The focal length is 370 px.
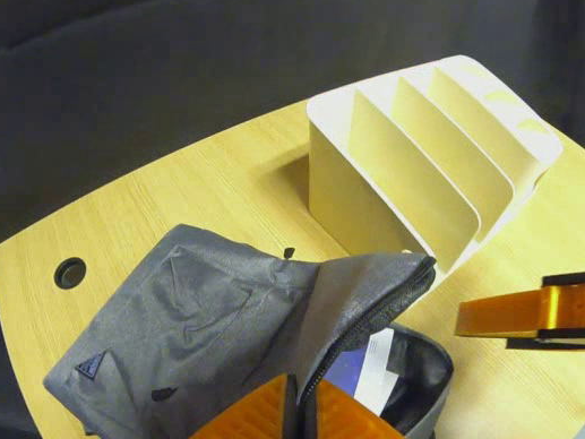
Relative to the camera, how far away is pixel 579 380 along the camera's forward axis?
1.127 feet

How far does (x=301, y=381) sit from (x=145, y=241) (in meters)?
0.428

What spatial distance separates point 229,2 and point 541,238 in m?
0.621

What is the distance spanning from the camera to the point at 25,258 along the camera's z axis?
46.7 centimetres

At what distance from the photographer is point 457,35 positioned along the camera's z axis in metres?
0.761

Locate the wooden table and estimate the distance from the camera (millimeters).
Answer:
[206, 198], 547 millimeters

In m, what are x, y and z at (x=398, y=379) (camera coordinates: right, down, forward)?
(0.115, 0.194, 0.342)

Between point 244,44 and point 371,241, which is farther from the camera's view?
point 244,44

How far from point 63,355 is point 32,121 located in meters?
0.332

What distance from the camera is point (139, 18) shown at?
344 millimetres

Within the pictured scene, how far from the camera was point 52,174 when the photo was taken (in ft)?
1.479

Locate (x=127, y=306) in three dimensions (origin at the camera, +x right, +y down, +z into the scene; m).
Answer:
(-0.202, 0.118, 0.397)

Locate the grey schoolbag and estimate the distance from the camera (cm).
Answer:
(189,332), 37.8 cm

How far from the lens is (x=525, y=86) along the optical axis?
0.880m

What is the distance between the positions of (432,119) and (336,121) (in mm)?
135

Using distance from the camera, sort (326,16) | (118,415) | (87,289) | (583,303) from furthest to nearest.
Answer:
(326,16)
(87,289)
(118,415)
(583,303)

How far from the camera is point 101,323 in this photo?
377 millimetres

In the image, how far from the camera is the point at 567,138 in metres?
0.668

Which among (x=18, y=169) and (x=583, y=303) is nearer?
(x=583, y=303)

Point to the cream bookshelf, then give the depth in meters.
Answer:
(420,163), 0.395 meters
